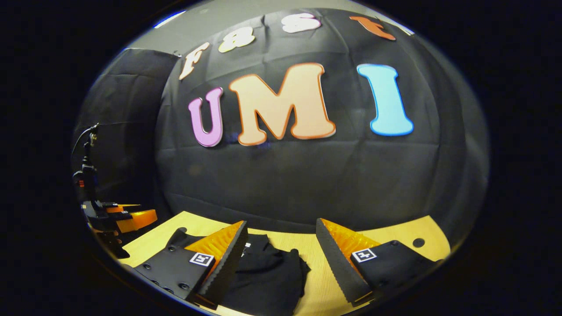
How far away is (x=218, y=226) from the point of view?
0.484 meters

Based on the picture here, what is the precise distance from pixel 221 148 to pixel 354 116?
0.522 metres

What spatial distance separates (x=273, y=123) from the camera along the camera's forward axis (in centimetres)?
47.3

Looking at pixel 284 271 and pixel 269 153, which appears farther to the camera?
pixel 269 153

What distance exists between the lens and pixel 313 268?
10.34 inches

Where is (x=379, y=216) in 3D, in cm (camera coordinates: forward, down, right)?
(40.3, 18.2, 36.1)

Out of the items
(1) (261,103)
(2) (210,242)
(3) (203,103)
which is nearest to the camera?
(2) (210,242)

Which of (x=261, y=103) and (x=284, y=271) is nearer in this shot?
(x=284, y=271)

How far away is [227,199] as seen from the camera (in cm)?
62.6

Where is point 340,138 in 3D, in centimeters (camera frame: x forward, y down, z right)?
(40.9, -11.6, 19.3)

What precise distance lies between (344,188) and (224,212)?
1.817 feet

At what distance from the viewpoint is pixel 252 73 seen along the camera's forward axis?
446 mm

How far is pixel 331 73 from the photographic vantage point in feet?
1.166

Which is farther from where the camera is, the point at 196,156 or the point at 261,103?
the point at 196,156

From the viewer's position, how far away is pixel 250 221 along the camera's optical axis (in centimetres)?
61.3

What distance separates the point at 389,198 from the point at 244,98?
0.671 m

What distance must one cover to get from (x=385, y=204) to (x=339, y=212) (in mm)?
175

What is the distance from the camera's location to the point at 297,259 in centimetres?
28.9

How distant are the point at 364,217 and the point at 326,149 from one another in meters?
0.308

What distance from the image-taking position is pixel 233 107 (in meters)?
0.509

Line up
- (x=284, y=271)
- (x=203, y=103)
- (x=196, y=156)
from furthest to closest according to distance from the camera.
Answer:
(x=196, y=156), (x=203, y=103), (x=284, y=271)

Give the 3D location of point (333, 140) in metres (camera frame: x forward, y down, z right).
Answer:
(0.419, -0.110, 0.173)

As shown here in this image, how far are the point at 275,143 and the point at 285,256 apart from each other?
1.310 feet
